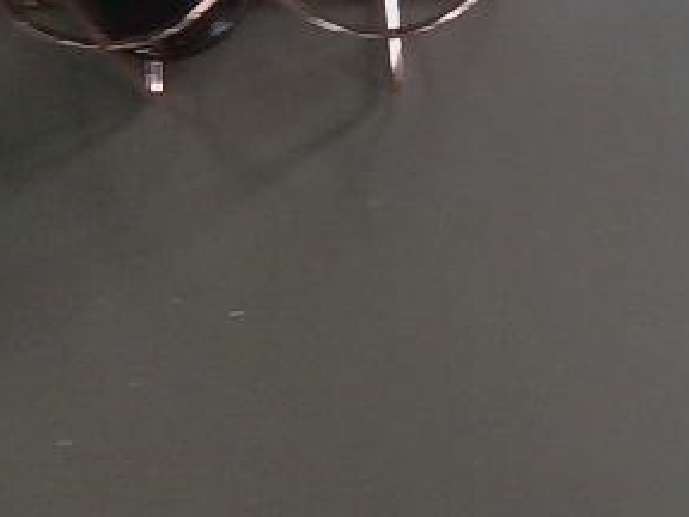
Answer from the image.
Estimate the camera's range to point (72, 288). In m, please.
~0.396 m.
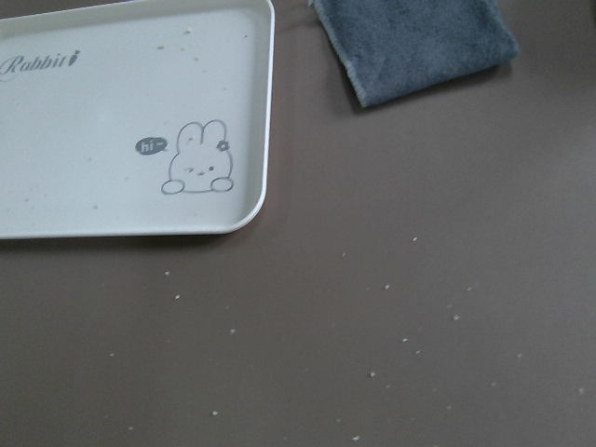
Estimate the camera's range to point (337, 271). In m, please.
~0.309 m.
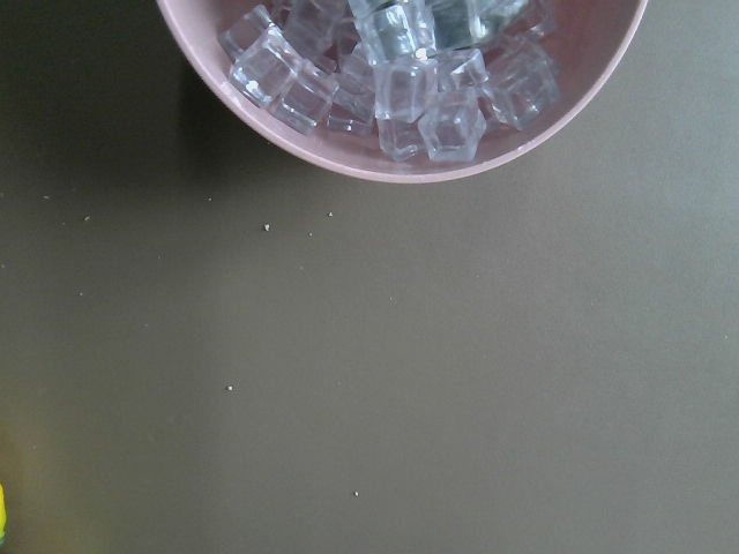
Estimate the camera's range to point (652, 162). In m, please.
~0.326 m.
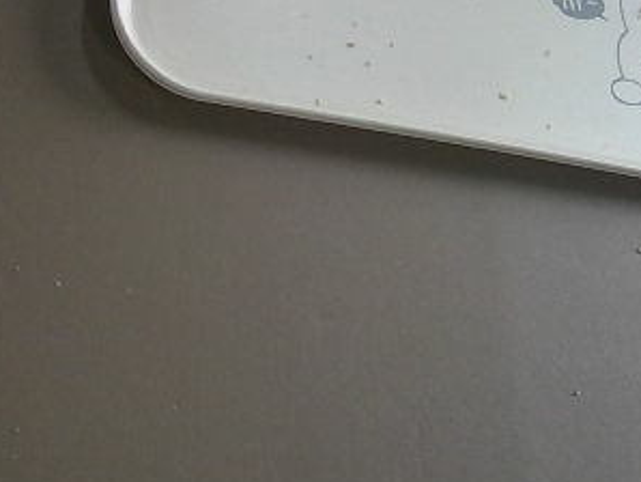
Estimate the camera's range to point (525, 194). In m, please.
~0.397 m.
